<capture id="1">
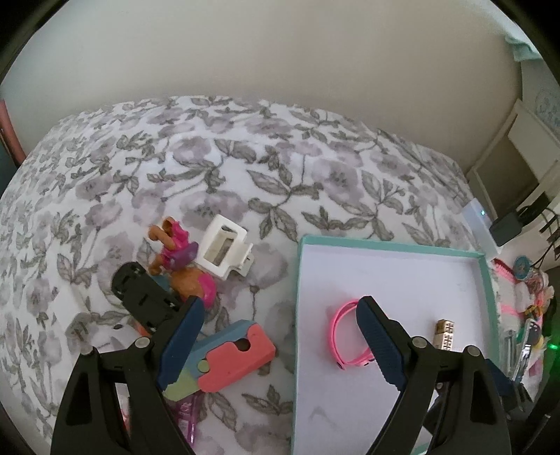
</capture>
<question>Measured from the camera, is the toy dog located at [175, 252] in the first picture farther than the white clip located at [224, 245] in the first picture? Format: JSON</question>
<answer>{"result": false}</answer>
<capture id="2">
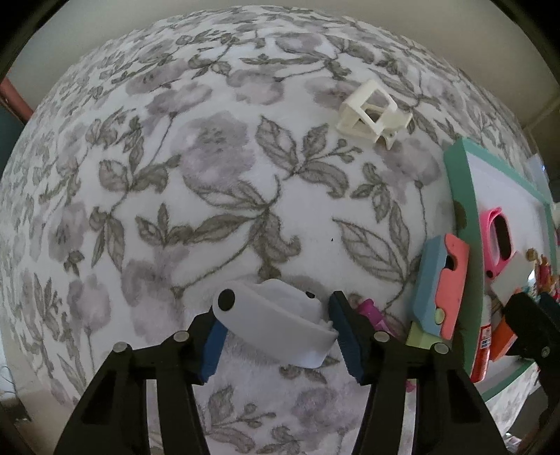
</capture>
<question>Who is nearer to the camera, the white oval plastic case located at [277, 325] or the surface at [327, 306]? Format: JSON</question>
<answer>{"result": "white oval plastic case located at [277, 325]"}</answer>
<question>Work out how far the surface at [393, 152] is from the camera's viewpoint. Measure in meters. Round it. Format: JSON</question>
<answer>{"result_m": 0.15}</answer>
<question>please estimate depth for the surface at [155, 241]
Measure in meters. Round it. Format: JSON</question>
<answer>{"result_m": 0.13}</answer>
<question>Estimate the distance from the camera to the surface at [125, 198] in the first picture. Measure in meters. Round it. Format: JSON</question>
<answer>{"result_m": 0.23}</answer>
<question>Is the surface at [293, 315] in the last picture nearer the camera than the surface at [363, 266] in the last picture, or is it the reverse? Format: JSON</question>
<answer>{"result": "surface at [293, 315] in the last picture"}</answer>
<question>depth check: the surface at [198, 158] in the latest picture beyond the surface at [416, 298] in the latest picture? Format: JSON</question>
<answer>{"result": true}</answer>
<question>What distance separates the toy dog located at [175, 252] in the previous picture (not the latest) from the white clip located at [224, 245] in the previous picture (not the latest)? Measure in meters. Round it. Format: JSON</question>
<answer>{"result_m": 0.05}</answer>
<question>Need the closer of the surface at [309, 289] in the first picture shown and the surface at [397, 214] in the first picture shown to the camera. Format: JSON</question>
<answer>{"result": "surface at [309, 289] in the first picture shown"}</answer>
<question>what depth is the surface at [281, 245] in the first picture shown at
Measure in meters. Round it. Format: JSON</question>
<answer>{"result_m": 0.22}</answer>
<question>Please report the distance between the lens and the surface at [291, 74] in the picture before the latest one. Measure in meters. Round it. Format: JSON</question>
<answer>{"result_m": 0.34}</answer>
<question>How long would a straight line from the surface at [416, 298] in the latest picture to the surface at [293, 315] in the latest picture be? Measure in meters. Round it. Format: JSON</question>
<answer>{"result_m": 0.09}</answer>
